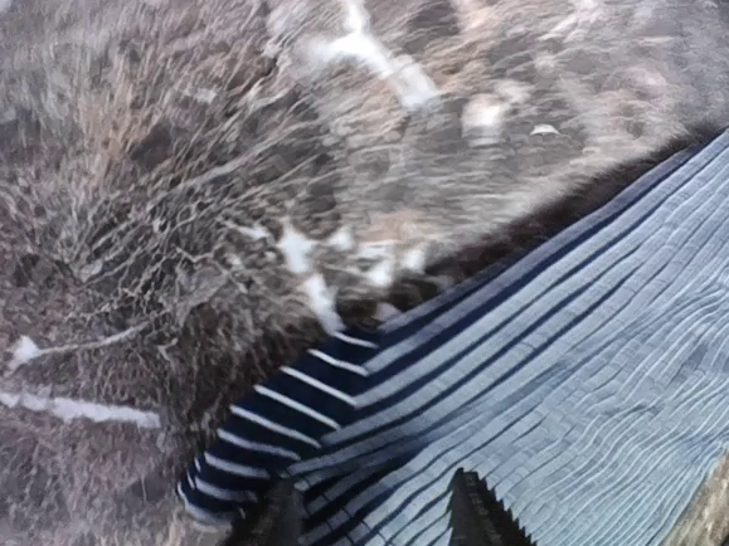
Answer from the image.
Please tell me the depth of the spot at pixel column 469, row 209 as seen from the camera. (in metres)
0.12 m.
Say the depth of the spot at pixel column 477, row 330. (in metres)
0.11 m.
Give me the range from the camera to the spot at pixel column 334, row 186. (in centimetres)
11 cm.
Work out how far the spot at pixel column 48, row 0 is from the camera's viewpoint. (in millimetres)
81 mm.
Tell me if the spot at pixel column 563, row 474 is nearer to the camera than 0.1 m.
No.
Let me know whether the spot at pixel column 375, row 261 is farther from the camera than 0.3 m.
No.
